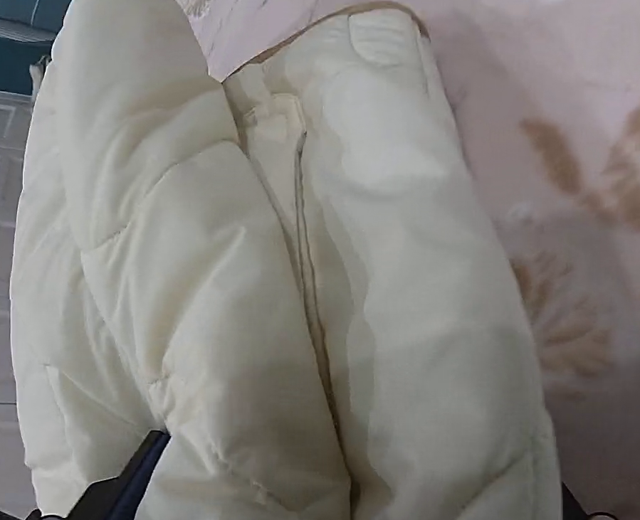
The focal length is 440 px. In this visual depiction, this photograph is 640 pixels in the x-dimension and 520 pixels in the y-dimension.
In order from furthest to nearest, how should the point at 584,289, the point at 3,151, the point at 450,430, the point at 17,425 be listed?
the point at 3,151 → the point at 17,425 → the point at 584,289 → the point at 450,430

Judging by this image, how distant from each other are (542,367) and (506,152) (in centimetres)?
6.0

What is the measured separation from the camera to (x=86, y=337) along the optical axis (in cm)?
11.0

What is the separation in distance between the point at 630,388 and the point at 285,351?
7.9cm

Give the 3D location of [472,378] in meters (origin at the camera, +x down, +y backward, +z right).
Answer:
(0.020, -0.073, 0.027)

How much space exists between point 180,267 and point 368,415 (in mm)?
52

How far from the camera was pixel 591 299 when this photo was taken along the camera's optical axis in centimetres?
9.0

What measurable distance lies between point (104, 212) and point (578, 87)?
0.130 meters

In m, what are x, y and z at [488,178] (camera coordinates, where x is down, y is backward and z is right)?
(-0.024, -0.120, 0.048)

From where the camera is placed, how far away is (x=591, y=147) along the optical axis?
9.5 centimetres

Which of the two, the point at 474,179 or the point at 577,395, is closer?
the point at 577,395

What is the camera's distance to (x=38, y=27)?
140.1 centimetres

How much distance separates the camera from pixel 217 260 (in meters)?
0.095

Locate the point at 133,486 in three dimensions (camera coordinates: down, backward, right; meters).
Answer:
(0.050, -0.084, -0.043)

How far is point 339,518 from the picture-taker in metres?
0.082

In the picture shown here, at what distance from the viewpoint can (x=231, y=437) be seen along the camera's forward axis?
0.080 metres

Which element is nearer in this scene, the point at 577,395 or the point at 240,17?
the point at 577,395

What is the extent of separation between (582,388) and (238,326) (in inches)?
3.19

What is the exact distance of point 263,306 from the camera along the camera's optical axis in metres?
0.091

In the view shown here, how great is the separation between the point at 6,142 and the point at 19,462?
56.33 inches

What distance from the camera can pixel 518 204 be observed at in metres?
0.111

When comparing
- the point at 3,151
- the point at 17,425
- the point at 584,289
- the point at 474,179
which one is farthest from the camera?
the point at 3,151
